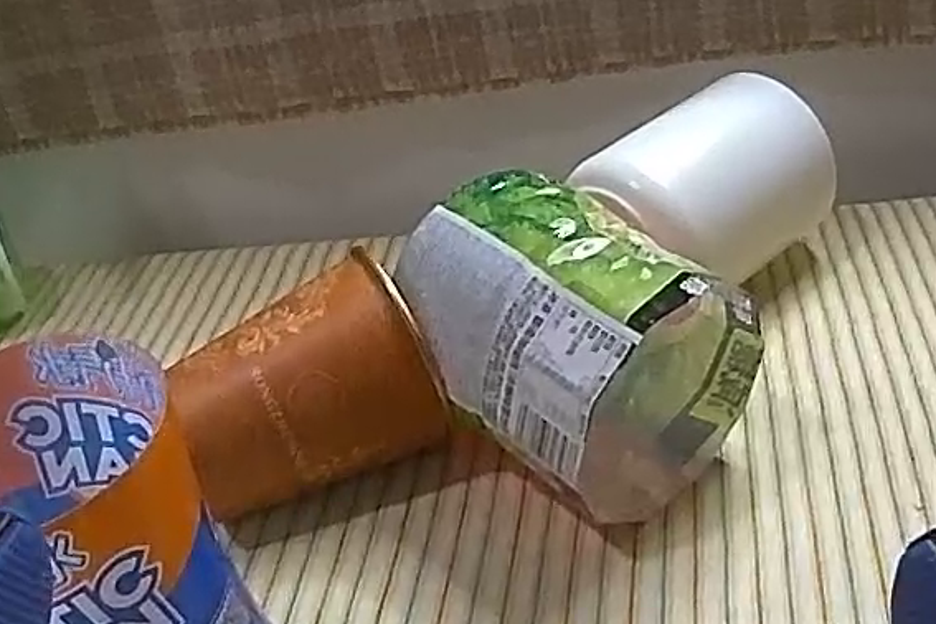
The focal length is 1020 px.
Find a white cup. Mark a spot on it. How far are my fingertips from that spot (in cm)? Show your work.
Where the fingertips would meet: pixel (471, 495), depth ≈ 12.9 cm
White cup: pixel (710, 172), depth ≈ 36.8 cm
Ahead = object depth - fingertip depth = 36.8 - 12.9 = 23.9 cm
Right of the fingertips ≈ 9.0 cm
Down from the fingertips ≈ -5.2 cm
Total distance = √(ahead² + right² + down²) = √(23.9² + 9.0² + (-5.2)²) = 26.1 cm
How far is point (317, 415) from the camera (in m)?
0.311
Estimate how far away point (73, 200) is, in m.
0.506
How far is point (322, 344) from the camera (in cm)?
31.5
